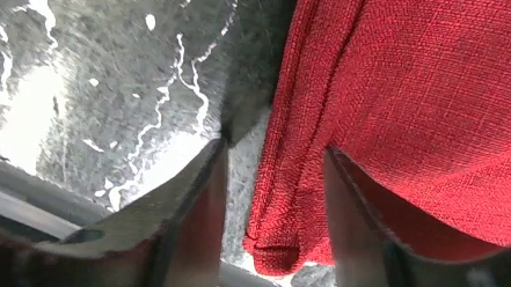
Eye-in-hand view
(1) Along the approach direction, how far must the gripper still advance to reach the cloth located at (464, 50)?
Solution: about 0.010m
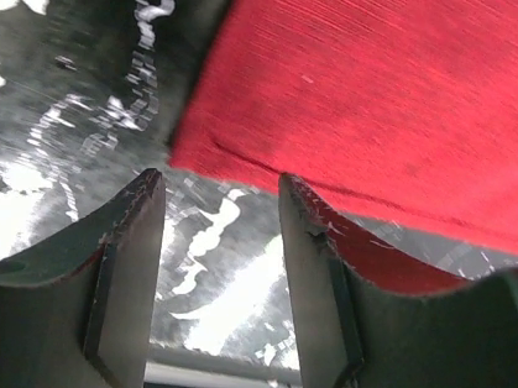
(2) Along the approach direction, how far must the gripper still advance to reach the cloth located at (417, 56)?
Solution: about 0.039m
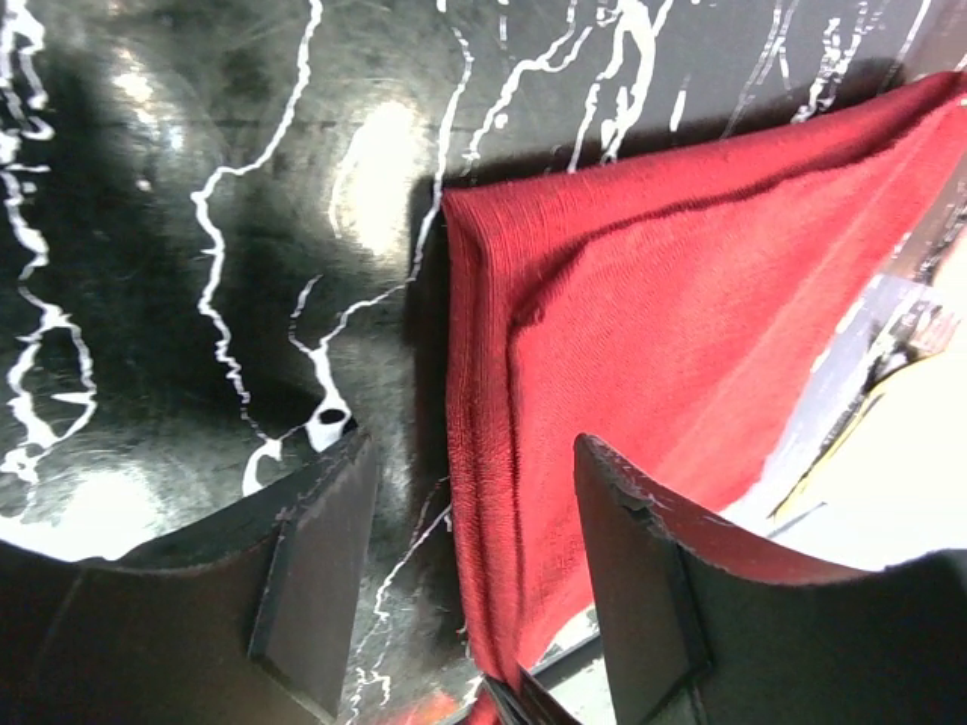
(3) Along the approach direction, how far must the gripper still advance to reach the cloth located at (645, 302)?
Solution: about 0.049m
